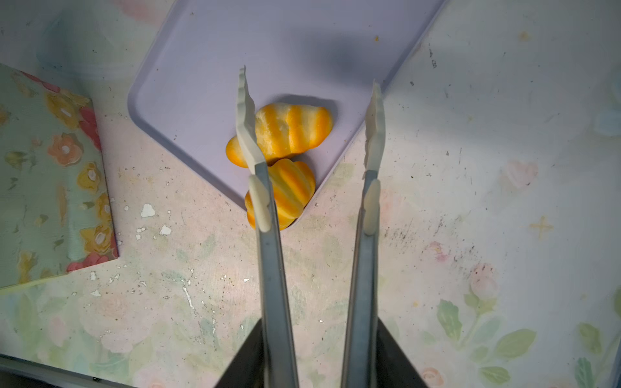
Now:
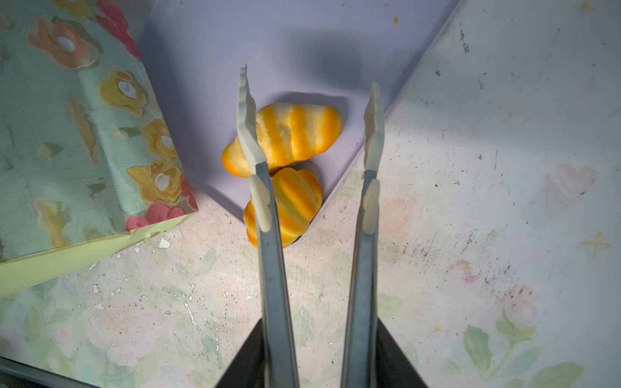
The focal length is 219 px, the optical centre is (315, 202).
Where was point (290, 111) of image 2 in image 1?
[288, 109]
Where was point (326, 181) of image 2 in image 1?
[318, 172]
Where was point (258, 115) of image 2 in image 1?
[259, 113]
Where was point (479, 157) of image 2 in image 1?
[447, 153]
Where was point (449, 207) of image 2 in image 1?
[423, 195]
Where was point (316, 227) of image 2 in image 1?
[309, 214]
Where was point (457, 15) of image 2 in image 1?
[426, 37]
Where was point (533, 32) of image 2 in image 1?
[485, 54]
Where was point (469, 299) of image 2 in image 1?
[441, 276]
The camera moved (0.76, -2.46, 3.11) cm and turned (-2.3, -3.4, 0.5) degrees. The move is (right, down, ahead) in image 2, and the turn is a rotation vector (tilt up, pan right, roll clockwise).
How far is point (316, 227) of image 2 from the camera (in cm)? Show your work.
Same point in image 1: (309, 214)
Lens distortion: small
Corrected for the turn = (309, 214) rotated by (2.3, 3.4, -0.5) degrees = (322, 205)
Disparity in y = 205 - 227 = -22 px
Pixels from centre = 205 - 202 = 3 px
Depth = (focal length * move down - pixels from centre * move ahead) / disparity = (219 * (-2.46) - 3 * 3.11) / (-22) = (-538.74 - 9.33) / (-22) = -548.07 / (-22) = 24.9 cm
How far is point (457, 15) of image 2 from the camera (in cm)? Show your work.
Same point in image 1: (426, 37)
Lens distortion: small, but non-square pixels can throw off triangulation
Depth ≈ 21.1 cm
